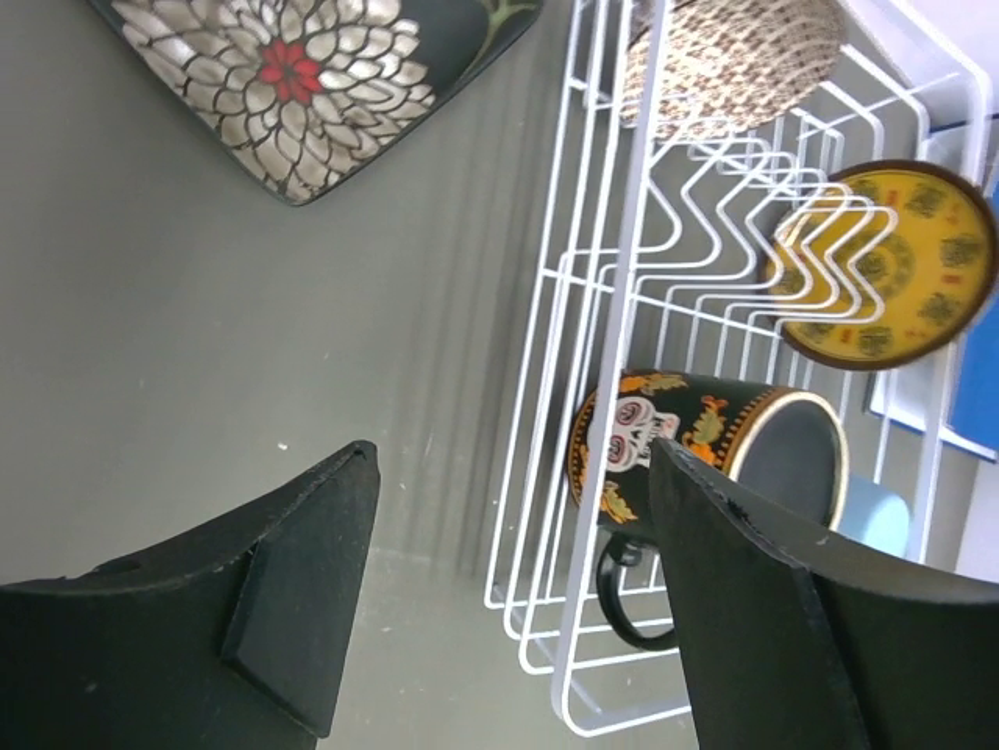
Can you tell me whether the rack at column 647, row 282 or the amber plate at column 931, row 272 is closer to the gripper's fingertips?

the rack

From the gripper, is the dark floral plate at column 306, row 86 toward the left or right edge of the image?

left

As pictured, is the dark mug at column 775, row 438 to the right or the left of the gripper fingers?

right

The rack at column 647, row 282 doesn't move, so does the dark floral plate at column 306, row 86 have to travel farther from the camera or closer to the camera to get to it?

farther

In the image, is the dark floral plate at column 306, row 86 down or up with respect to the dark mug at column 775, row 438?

up

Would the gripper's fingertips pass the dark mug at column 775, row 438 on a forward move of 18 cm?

yes

